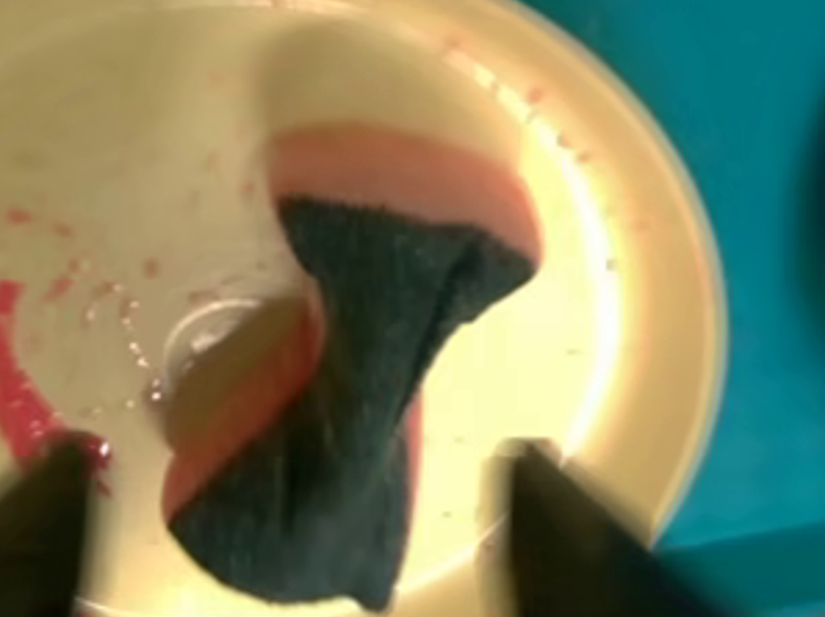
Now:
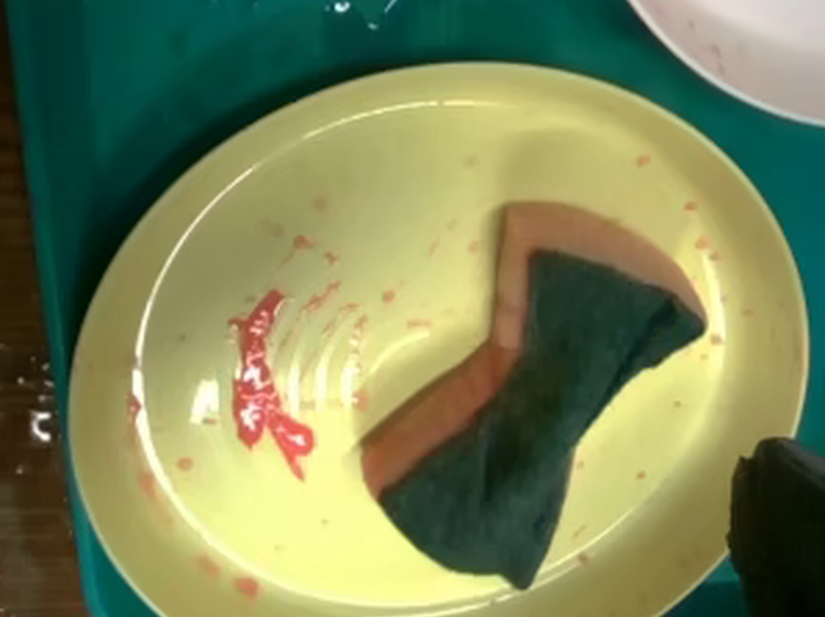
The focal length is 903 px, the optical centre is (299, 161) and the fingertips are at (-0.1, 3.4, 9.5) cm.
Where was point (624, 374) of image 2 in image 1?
[432, 345]
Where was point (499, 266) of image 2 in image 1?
[278, 214]
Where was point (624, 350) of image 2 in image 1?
[421, 315]
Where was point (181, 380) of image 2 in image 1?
out of view
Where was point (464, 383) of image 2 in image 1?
[269, 368]
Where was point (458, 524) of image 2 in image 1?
[260, 553]
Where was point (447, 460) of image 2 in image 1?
[243, 474]
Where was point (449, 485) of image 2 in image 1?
[246, 506]
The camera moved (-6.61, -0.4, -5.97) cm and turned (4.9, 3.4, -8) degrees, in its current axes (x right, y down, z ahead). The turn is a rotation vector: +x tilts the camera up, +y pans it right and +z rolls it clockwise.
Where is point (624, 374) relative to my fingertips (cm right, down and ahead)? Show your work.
Same point in image 1: (432, 345)
Lens distortion: small
With the camera's turn undone = (432, 345) rotated by (-4.9, -3.4, 8) degrees = (347, 439)
Shift in x = 347 - 624 = -277 px
Pixels from centre = 347 - 299 = 48 px
Depth = (focal length * move right - pixels from centre * move ahead) / shift = (903 * (-6.61) - 48 * (-5.97)) / (-277) = (-5968.83 - (-286.56)) / (-277) = -5682.27 / (-277) = 20.5 cm
Right of the camera = (x - centre x) * depth / focal length = (624 - 299) * 20.5 / 903 = 7.4 cm
Down from the camera = (y - centre y) * depth / focal length = (374 - 161) * 20.5 / 903 = 4.8 cm
From the fingertips = (right, down, depth) - fingertips = (7.4, 4.8, 20.5) - (-0.1, 3.4, 9.5) = (7.5, 1.4, 11.0) cm
If I closed now, would that point be between the fingertips? no
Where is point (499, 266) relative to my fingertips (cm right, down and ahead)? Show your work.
Same point in image 1: (278, 214)
Lens distortion: small
With the camera's turn undone = (278, 214) rotated by (-4.9, -3.4, 8) degrees = (211, 285)
Shift in x = 211 - 499 = -288 px
Pixels from centre = 211 - 299 = -88 px
Depth = (focal length * move right - pixels from centre * move ahead) / shift = (903 * (-6.61) - (-88) * (-5.97)) / (-288) = (-5968.83 - 525.36) / (-288) = -6494.19 / (-288) = 22.5 cm
Right of the camera = (x - centre x) * depth / focal length = (499 - 299) * 22.5 / 903 = 5.0 cm
Down from the camera = (y - centre y) * depth / focal length = (266 - 161) * 22.5 / 903 = 2.6 cm
From the fingertips = (right, down, depth) - fingertips = (5.0, 2.6, 22.5) - (-0.1, 3.4, 9.5) = (5.1, -0.8, 13.0) cm
If I closed now, would that point be between the fingertips? no
